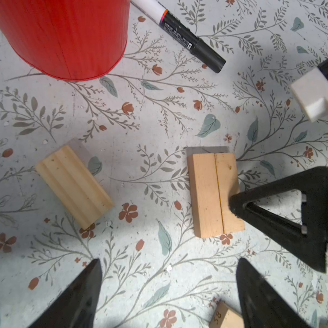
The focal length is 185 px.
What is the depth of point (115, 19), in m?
0.14
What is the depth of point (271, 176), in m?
0.22
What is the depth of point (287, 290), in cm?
20.8
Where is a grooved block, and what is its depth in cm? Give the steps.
Position in the image: (73, 187)
Edges: (50, 154), (99, 217)
Span in the image = √((99 - 50)² + (217 - 154)²) = 80 px
Real span ≈ 6.0 cm
Distance from the camera = focal length · real span / span in the image = 185 · 6.0 / 80 = 13.9 cm
